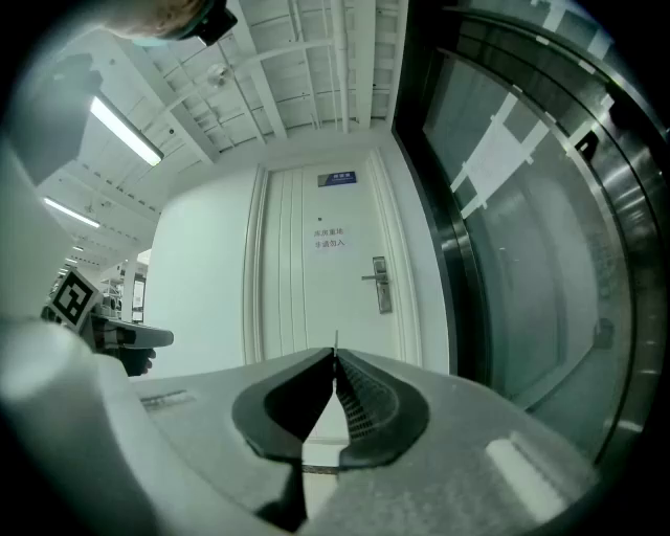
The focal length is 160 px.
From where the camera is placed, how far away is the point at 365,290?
2.968 feet

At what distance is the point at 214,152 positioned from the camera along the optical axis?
1.289m

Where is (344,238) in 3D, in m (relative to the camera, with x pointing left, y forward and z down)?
(-0.063, 0.988, -0.180)

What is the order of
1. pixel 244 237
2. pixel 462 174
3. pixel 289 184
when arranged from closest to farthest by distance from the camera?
pixel 462 174
pixel 244 237
pixel 289 184

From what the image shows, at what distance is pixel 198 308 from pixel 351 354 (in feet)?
4.370

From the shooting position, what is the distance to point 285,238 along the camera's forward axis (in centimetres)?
102.9

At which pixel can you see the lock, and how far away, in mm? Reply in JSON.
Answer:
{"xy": [380, 285], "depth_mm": 896}

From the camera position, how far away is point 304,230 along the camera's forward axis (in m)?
1.027

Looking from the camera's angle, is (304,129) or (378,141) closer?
(378,141)

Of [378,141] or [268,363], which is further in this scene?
[378,141]

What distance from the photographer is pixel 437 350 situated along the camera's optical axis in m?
0.749

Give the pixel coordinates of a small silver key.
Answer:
(336,340)

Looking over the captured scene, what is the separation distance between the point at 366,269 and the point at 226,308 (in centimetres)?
94.1

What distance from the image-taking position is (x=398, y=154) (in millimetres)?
1094

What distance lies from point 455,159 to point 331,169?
870mm

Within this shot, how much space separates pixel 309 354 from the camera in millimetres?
95

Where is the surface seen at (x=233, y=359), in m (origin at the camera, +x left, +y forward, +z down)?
(0.647, 0.826, 0.596)

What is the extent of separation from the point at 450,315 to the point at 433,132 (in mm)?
1193

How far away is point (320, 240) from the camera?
3.281ft
